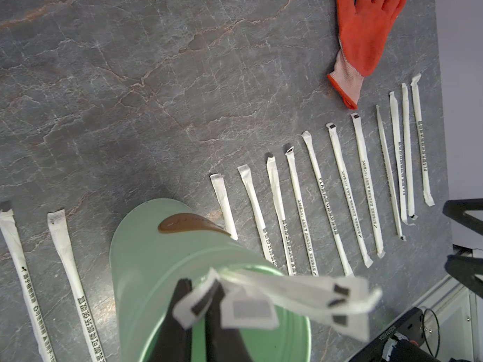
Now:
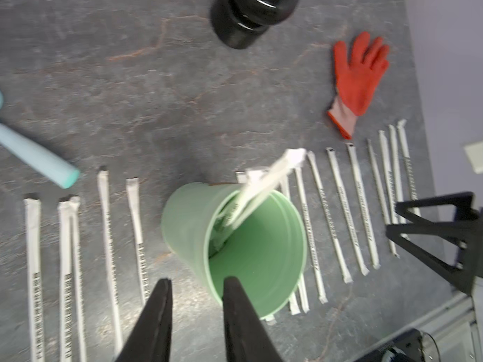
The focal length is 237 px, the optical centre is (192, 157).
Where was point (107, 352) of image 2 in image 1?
out of view
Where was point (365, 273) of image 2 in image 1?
[368, 265]
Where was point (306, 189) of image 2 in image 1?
[302, 180]
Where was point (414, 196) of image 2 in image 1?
[425, 168]
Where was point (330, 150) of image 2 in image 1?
[331, 126]
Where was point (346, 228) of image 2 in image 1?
[348, 219]
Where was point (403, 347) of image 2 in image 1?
[405, 331]
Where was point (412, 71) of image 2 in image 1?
[431, 7]
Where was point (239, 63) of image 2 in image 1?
[204, 17]
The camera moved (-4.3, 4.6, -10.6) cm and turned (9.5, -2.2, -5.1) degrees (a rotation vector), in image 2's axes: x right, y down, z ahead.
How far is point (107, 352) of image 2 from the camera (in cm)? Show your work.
In image 1: out of view, so can't triangulate
Depth by eye: about 29.7 cm
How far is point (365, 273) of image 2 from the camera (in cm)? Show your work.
In image 1: (368, 265)
Lens distortion: small, but non-square pixels can throw off triangulation
Depth by eye: about 44.8 cm
